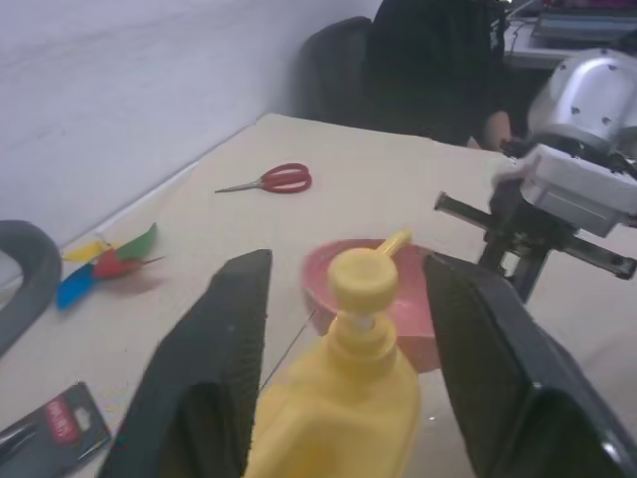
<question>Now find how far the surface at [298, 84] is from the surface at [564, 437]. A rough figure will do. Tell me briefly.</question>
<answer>It comes to 93 centimeters.</answer>
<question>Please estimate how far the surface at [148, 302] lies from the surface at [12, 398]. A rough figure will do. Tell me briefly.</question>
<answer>Close to 14 centimeters.</answer>
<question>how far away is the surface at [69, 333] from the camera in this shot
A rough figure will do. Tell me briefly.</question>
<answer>About 41 centimeters from the camera.</answer>
